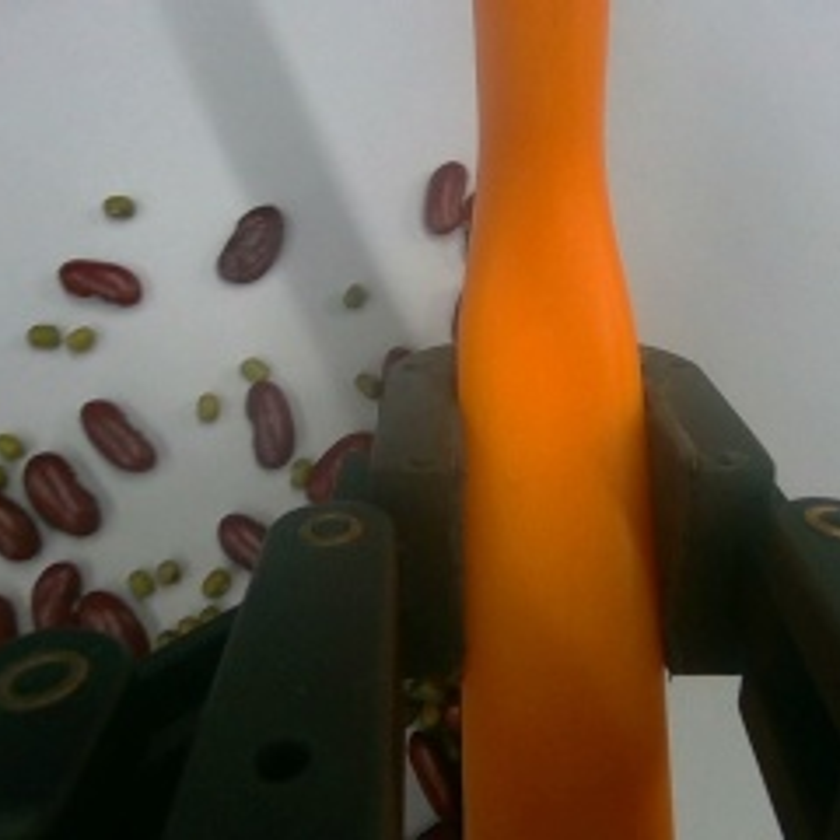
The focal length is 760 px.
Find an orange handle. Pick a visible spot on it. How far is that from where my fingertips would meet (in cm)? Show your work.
Where the fingertips would meet: pixel (541, 478), depth ~ 11.2 cm
Orange handle: pixel (561, 673), depth ~ 7.4 cm
Forward = object depth - fingertip depth = 7.4 - 11.2 = -3.8 cm
Right of the fingertips ~ -0.1 cm
Down from the fingertips ~ 1.6 cm
Distance = sqrt(forward**2 + right**2 + down**2) = sqrt((-3.8)**2 + (-0.1)**2 + 1.6**2) = 4.1 cm
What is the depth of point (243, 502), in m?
0.140
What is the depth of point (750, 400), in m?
0.164
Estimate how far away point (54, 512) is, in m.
0.131
